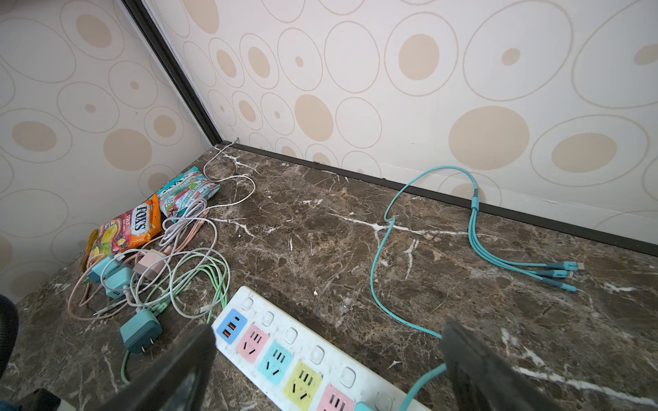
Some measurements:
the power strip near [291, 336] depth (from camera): 29.2 centimetres.
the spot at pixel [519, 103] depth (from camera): 30.5 centimetres.
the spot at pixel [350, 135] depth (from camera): 49.4 centimetres.
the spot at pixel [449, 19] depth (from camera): 28.7 centimetres.
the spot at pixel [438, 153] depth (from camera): 41.5 centimetres.
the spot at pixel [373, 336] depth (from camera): 30.1 centimetres.
